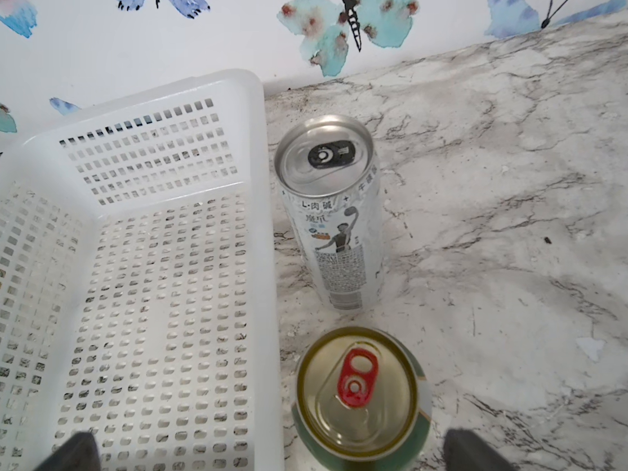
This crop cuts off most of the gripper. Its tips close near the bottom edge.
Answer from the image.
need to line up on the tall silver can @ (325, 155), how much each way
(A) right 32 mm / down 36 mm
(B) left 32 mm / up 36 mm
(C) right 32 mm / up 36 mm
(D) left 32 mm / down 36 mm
(C)
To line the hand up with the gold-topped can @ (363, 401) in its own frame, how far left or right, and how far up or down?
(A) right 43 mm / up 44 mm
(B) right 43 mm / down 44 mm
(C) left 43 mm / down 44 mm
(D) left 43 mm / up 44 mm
(B)
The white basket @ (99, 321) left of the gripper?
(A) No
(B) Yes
(B)
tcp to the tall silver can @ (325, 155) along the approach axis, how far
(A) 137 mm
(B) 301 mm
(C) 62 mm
(A)
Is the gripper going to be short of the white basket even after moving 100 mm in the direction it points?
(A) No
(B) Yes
(B)
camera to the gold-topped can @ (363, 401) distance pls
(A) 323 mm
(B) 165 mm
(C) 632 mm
(B)
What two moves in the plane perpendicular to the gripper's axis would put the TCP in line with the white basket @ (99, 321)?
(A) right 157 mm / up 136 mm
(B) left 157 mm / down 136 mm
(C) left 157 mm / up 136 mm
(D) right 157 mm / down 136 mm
(B)
